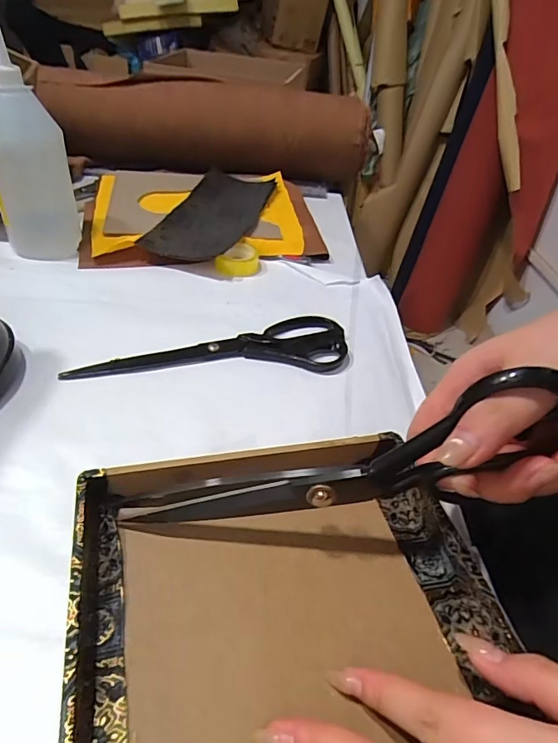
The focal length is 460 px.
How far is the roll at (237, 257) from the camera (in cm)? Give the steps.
Edge pixels: (214, 263), (260, 263)
Real size ≈ 5.1 cm
Size in pixels = 260 - 214 = 46 px
Distance = focal length × real size / size in pixels = 460 × 5.1 / 46 = 51.0 cm
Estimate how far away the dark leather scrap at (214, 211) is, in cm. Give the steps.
Edge pixels: (135, 243), (276, 183)
Real size ≈ 19.4 cm
Size in pixels = √((276 - 135)² + (243 - 183)²) = 153 px
Distance = focal length × real size / size in pixels = 460 × 19.4 / 153 = 58.3 cm
